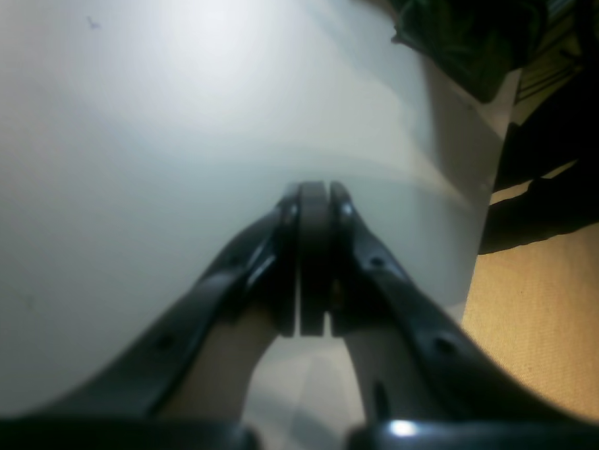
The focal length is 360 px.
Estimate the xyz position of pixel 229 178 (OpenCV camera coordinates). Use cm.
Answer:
(-3.8, -2.5, 19.6)

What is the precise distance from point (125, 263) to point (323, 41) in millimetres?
206

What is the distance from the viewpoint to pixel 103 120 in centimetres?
17.9

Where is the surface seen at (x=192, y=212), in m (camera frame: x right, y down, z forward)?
(-0.053, -0.006, 0.181)

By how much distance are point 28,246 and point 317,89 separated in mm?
185

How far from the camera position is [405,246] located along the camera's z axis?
229 millimetres

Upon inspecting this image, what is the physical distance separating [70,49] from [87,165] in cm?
6.6

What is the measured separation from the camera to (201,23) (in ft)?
0.734

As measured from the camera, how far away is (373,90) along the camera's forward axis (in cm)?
26.7

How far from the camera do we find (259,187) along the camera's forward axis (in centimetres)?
20.1

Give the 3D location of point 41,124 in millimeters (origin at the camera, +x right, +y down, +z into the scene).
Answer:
(-117, -46, 167)

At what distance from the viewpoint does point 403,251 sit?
0.744 feet

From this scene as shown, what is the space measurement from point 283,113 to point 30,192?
0.138 meters

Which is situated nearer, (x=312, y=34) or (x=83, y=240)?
(x=83, y=240)

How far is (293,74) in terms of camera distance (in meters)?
0.240

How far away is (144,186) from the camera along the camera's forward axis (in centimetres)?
17.6

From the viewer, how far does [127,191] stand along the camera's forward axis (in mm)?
172

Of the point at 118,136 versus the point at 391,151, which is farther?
the point at 391,151

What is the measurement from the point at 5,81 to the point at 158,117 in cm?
6.5

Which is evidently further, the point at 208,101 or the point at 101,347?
the point at 208,101

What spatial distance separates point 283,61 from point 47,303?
0.193 metres
